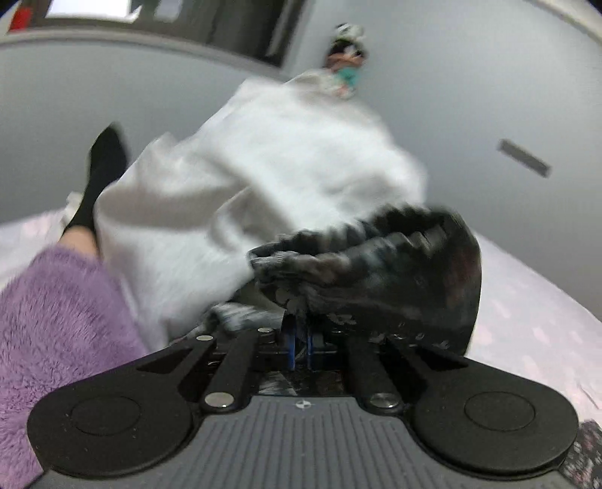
Comparing how far the surface at (123, 383) and the surface at (505, 165) are from the camera, the nearer is the surface at (123, 383).
The actual distance between the surface at (257, 397) and the surface at (251, 389) is close to 0.009 meters.
The picture puts the surface at (188, 365) at a depth of 0.073 meters.
Measured from the camera, the surface at (421, 361) is 0.074 meters away.
